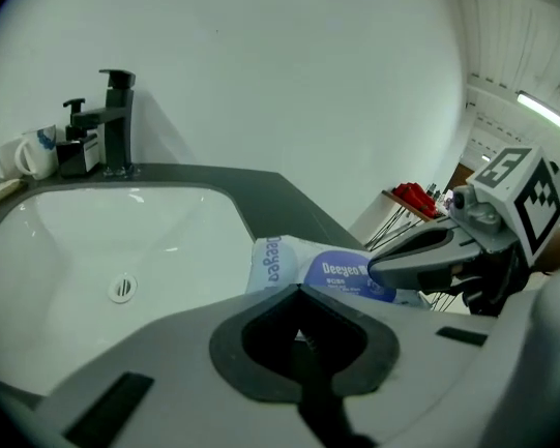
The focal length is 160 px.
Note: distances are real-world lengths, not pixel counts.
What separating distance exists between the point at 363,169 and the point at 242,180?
24.53 inches

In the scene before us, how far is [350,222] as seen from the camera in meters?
0.948

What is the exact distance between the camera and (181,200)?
265mm

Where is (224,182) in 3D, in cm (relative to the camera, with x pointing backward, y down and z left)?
(-31.2, -8.5, 11.7)

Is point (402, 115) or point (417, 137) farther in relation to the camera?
point (417, 137)

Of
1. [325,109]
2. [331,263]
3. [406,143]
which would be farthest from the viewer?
[406,143]

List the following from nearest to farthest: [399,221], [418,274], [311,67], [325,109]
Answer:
[418,274], [311,67], [325,109], [399,221]

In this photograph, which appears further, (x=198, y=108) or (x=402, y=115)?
(x=402, y=115)

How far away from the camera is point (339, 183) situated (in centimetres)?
64.7

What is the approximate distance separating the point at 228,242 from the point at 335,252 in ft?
0.461

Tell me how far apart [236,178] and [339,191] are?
0.510m

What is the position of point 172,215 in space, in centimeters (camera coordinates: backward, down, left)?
(-26.1, -1.2, 19.9)

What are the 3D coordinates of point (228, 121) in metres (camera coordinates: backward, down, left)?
(-0.309, -0.232, 0.123)

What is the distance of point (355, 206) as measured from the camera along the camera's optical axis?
0.853 metres

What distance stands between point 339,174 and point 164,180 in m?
0.603

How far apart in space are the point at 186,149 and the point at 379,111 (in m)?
0.723

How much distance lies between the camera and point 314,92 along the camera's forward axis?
342mm

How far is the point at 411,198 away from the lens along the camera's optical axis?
2.883ft

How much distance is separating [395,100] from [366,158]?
0.328 metres

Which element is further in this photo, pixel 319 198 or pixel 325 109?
pixel 319 198

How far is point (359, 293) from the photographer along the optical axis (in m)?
0.141

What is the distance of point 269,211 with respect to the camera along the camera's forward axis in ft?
0.905

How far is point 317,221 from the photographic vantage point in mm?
291
